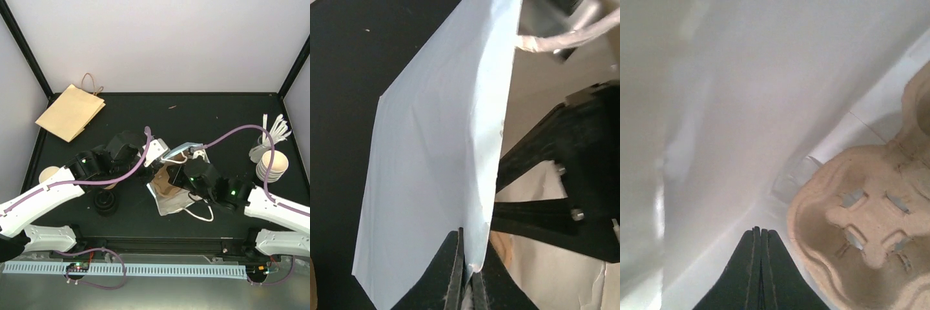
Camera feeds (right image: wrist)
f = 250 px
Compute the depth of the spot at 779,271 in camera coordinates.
6.5 cm

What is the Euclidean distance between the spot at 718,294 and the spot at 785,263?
2.1 cm

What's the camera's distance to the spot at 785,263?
6.8 cm

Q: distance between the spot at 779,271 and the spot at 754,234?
2.4 cm

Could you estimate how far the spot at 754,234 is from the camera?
8.7 cm

